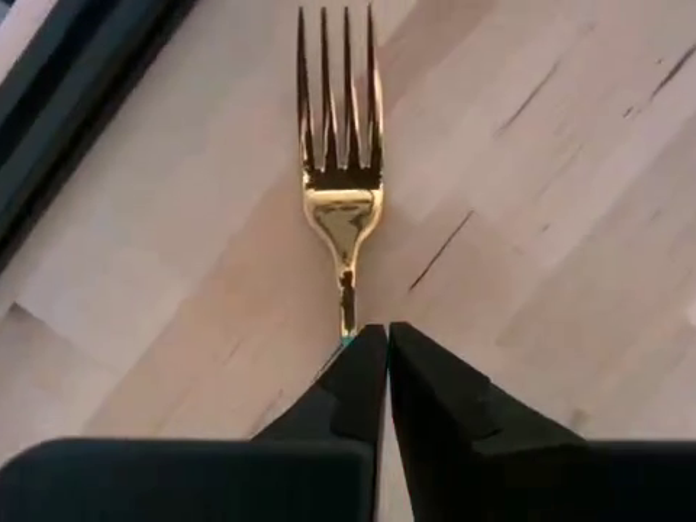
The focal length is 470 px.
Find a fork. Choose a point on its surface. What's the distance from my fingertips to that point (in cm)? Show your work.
Where the fingertips would meet: at (389, 347), depth ≈ 11.0 cm
Fork: at (344, 186), depth ≈ 14.4 cm
Forward = object depth − fingertip depth = 14.4 − 11.0 = 3.4 cm
Right of the fingertips ≈ -1.1 cm
Down from the fingertips ≈ -4.3 cm
Distance = √(forward² + right² + down²) = √(3.4² + (-1.1)² + (-4.3)²) = 5.6 cm
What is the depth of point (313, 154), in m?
0.15
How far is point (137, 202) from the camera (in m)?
0.15
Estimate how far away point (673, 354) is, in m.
0.16
